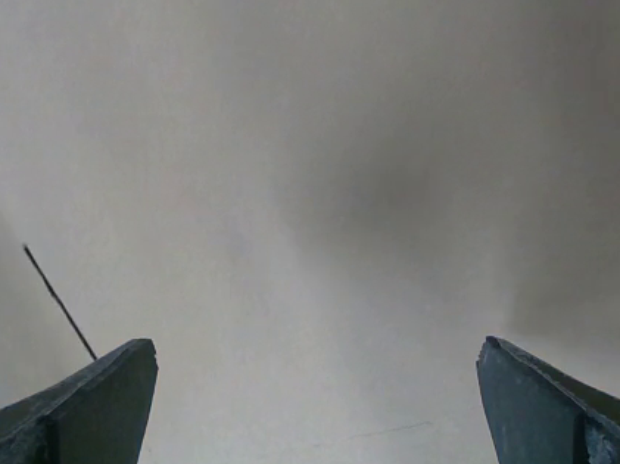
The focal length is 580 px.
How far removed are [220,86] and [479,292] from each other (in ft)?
0.329

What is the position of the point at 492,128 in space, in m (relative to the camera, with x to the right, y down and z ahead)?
(0.047, -0.026, 0.148)

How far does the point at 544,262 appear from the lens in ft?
0.498

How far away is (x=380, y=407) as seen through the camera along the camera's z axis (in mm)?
192

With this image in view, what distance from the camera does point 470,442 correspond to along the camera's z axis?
17.9cm

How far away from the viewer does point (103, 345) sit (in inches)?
9.92

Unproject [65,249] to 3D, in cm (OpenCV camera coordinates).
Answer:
(-10.3, 0.8, 24.4)

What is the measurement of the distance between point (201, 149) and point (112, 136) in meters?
0.039

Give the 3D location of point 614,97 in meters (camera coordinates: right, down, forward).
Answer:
(0.070, -0.031, 0.133)

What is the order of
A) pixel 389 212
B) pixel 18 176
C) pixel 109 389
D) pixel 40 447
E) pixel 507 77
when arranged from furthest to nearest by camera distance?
pixel 18 176 > pixel 389 212 > pixel 507 77 > pixel 109 389 > pixel 40 447

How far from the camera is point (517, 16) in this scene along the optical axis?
13.8 cm

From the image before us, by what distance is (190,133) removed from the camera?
19.4cm

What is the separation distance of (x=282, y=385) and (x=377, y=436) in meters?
0.040

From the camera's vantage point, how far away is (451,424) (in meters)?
0.181

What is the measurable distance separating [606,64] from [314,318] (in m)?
0.113

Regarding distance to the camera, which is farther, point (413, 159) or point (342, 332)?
point (342, 332)

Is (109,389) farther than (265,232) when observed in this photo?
No

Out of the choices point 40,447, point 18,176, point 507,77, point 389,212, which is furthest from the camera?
point 18,176

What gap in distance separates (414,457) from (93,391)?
123 millimetres

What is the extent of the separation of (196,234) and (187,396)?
75 millimetres

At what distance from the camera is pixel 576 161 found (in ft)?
0.462

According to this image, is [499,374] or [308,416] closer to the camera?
[499,374]

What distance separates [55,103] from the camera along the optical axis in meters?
0.219
